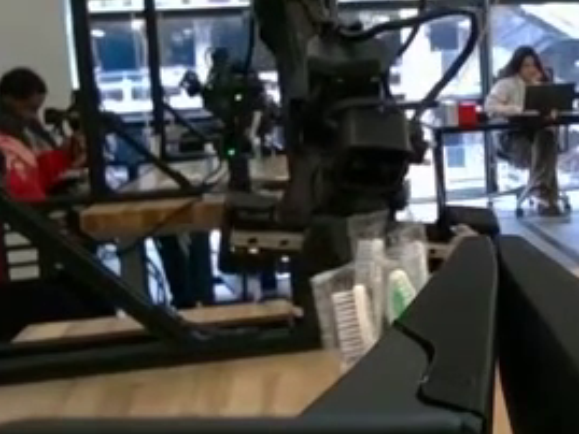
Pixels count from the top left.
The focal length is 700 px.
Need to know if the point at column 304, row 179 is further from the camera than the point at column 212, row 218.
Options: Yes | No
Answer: No
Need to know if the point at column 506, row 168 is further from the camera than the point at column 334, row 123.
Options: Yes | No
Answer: Yes
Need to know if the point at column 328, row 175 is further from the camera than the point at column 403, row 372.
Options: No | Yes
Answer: Yes
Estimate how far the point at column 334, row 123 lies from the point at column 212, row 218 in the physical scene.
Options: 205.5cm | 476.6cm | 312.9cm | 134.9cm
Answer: 134.9cm
